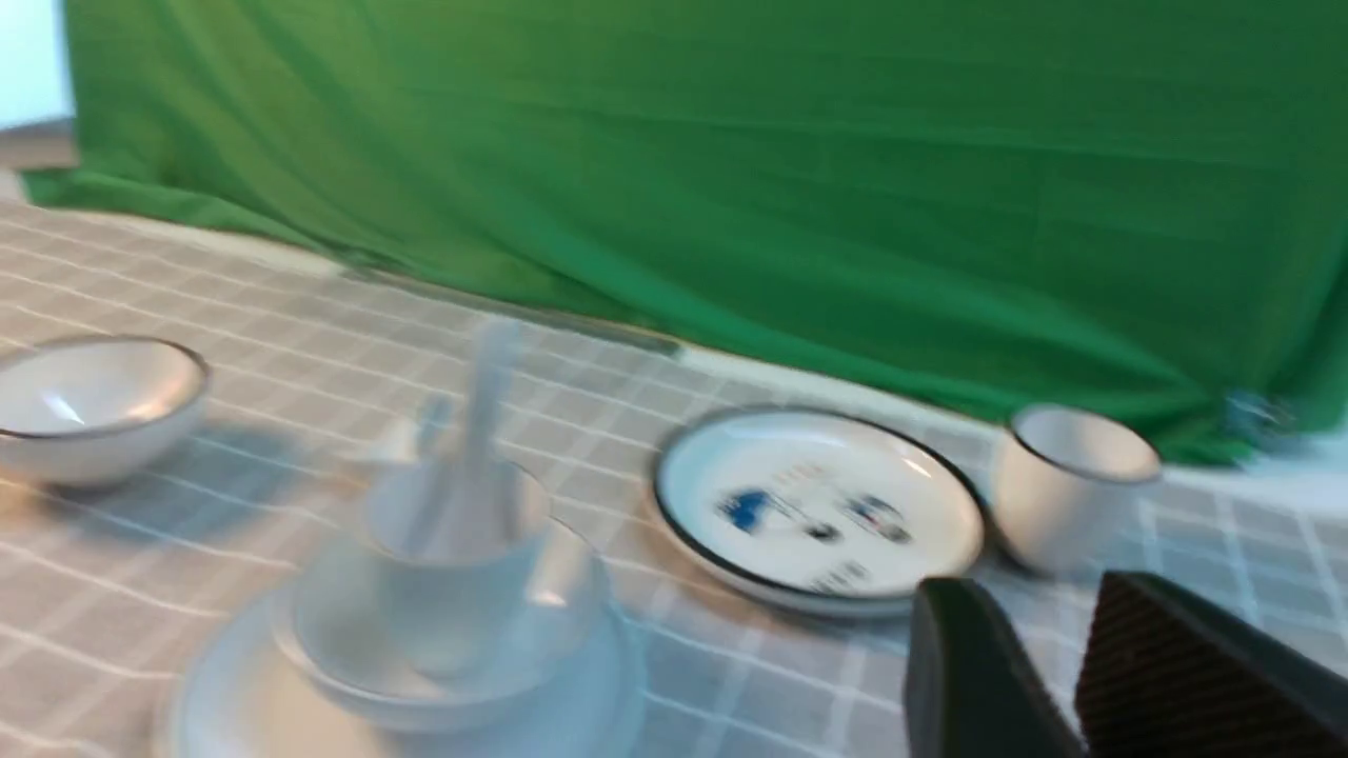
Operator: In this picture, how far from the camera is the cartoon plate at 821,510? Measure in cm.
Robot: It's roughly 54.5 centimeters from the lens.
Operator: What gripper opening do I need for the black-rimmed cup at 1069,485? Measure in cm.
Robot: About 7.4 centimeters across.
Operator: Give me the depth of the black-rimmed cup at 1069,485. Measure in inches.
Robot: Roughly 19.0 inches.
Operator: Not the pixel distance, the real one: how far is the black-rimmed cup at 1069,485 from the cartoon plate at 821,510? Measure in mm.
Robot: They're about 133 millimeters apart.
